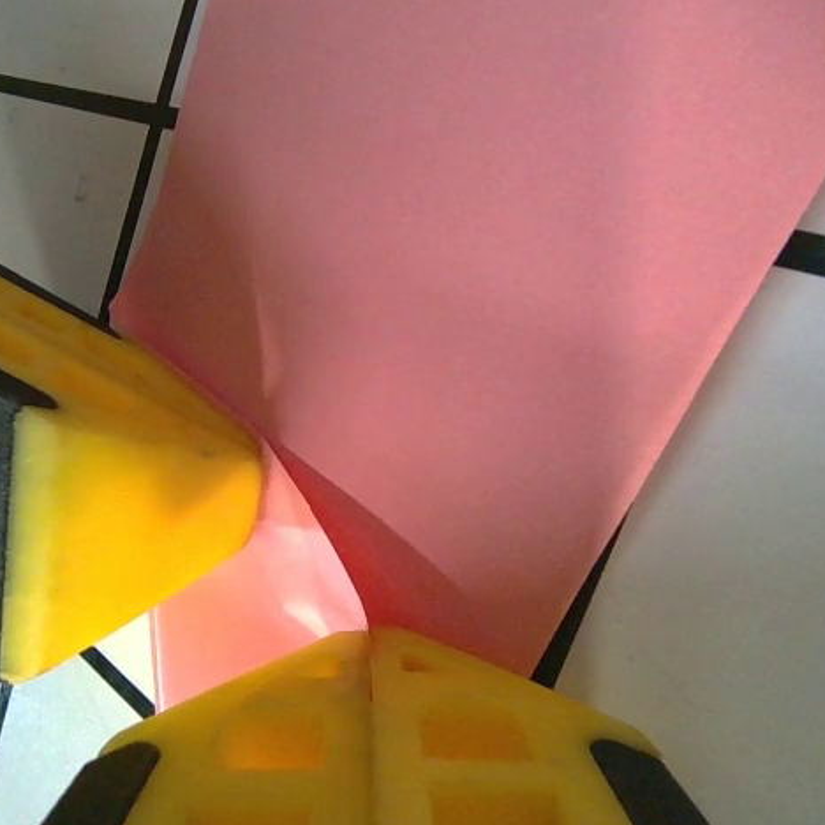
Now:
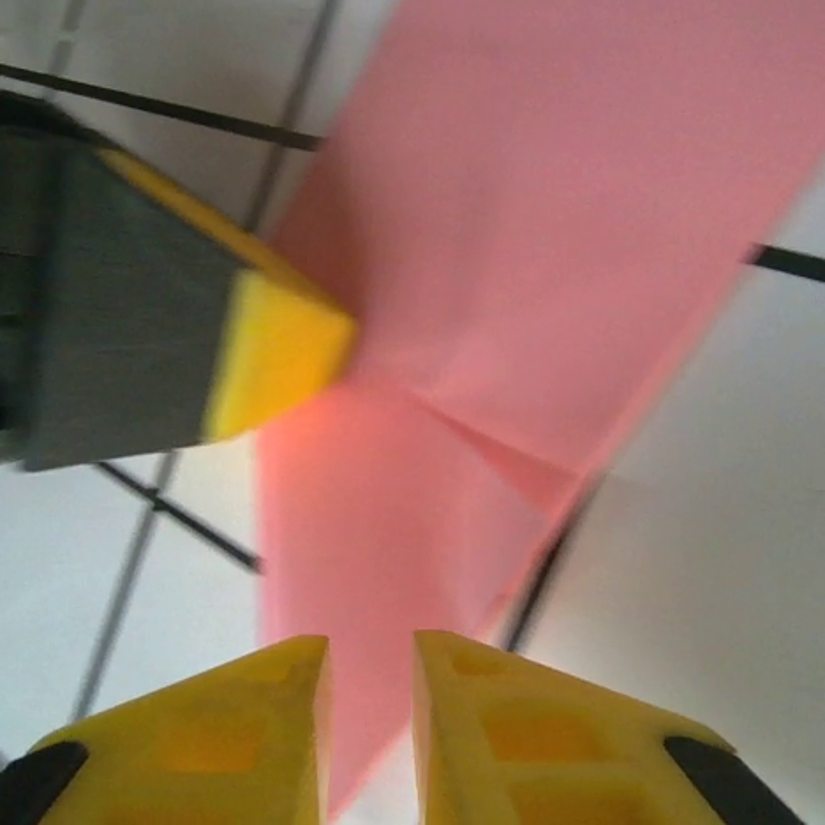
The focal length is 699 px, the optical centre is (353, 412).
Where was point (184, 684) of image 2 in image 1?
on the gripper
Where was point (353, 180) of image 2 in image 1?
[243, 173]
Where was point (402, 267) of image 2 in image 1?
[303, 292]
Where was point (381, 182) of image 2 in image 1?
[277, 173]
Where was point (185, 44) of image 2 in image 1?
[61, 9]
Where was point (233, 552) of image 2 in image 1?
[115, 669]
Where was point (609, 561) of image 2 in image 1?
hidden
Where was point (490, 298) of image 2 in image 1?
[417, 339]
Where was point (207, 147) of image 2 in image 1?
[83, 138]
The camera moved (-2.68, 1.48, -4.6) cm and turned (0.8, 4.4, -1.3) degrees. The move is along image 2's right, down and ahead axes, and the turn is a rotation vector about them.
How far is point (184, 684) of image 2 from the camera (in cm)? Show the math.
Same point in image 1: it moves with the camera, so can't triangulate
Depth: about 7.5 cm
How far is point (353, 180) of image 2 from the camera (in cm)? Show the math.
Same point in image 1: (243, 173)
Lens distortion: small
Without the rotation = (243, 173) rotated by (-0.8, -4.4, 1.3) degrees = (193, 177)
Disparity in x = 193 - 353 = -160 px
Pixels from centre = 193 - 353 = -160 px
Depth = (focal length * move right - pixels from centre * move ahead) / disparity = (699 * (-2.68) - (-160) * (-4.6)) / (-160) = (-1873.32 - 736) / (-160) = -2609.32 / (-160) = 16.3 cm
